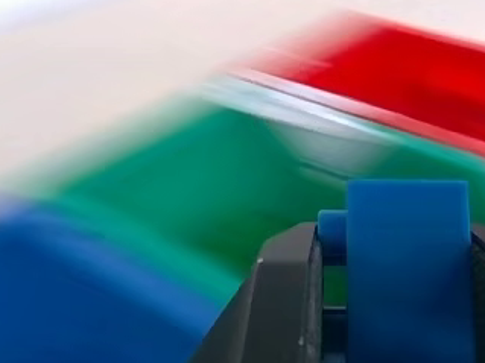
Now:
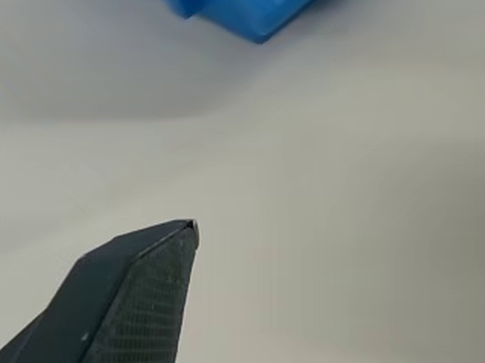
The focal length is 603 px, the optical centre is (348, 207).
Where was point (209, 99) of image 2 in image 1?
out of view
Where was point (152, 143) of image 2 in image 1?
out of view
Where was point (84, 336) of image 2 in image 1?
on the gripper
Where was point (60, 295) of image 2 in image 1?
on the gripper
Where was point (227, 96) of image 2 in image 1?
out of view
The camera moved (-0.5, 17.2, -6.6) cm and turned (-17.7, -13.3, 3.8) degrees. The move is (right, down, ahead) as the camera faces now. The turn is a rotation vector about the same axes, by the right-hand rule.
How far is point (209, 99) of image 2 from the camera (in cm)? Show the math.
In image 1: out of view, so can't triangulate
Depth: about 22.7 cm
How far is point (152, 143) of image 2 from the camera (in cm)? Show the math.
In image 1: out of view, so can't triangulate
Depth: about 21.7 cm
